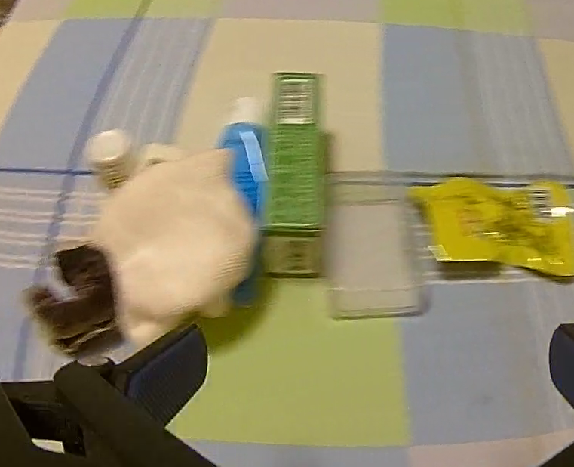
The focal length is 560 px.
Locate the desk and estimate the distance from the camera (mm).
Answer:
[454,32], 457 mm

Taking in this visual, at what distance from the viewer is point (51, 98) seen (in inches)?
16.29

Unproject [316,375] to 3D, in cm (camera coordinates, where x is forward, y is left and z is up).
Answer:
(30.0, -1.4, -7.7)

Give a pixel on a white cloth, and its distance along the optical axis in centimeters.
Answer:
(175,236), 28.2 centimeters

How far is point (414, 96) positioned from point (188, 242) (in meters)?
0.226

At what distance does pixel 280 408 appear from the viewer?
0.951 feet

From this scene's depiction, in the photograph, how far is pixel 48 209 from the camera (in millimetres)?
360

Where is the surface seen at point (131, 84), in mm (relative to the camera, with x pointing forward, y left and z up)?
(421, 124, 114)

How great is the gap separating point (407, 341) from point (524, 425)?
0.082 metres

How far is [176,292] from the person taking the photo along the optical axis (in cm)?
26.8

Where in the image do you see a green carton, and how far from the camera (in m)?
[297, 175], 0.304 m

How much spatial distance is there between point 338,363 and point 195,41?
0.291 metres

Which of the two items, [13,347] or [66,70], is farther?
[66,70]

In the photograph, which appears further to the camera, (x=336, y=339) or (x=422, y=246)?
(x=422, y=246)

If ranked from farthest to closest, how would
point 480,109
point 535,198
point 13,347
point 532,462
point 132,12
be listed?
point 132,12 > point 480,109 > point 535,198 > point 13,347 > point 532,462

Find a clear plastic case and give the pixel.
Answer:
[375,258]

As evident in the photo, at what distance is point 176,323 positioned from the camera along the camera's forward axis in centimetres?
27.8

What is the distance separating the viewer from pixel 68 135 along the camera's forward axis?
394mm

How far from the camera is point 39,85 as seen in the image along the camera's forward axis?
1.389ft

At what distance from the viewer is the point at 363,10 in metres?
0.472

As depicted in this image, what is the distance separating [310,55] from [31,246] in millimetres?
258

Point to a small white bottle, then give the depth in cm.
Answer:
[111,156], 33.0 cm

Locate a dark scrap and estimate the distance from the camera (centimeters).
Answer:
(81, 300), 28.7 centimeters
